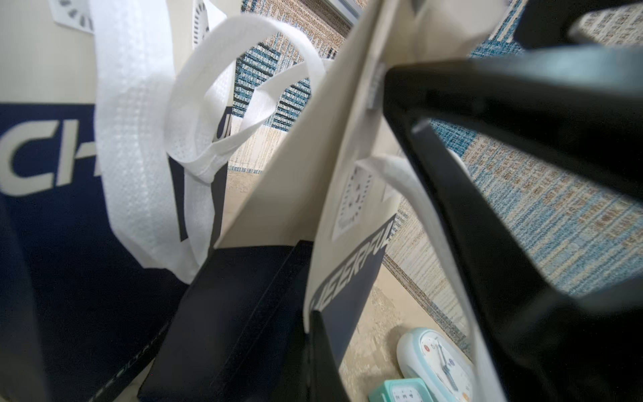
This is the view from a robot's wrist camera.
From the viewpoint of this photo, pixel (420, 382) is 24.6 centimetres away.
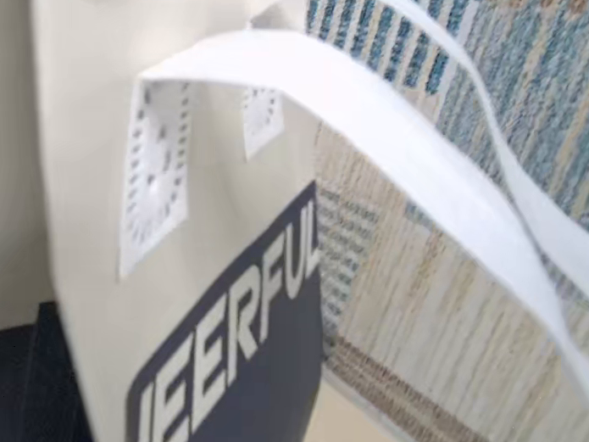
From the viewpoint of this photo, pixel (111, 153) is 7.1 centimetres away.
